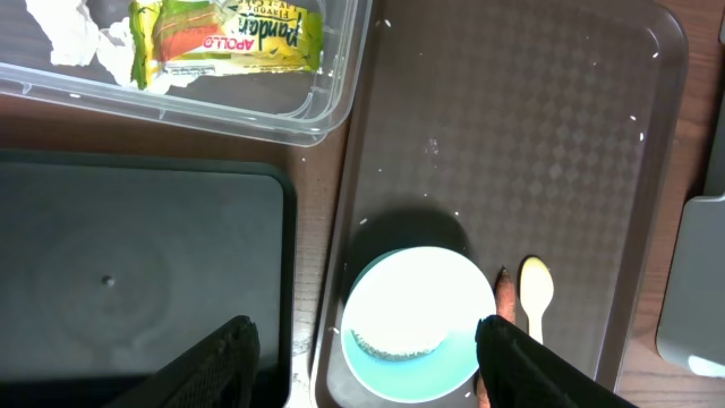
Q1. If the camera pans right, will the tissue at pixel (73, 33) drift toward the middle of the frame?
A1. No.

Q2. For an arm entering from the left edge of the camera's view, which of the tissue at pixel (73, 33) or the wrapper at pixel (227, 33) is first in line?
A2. The tissue.

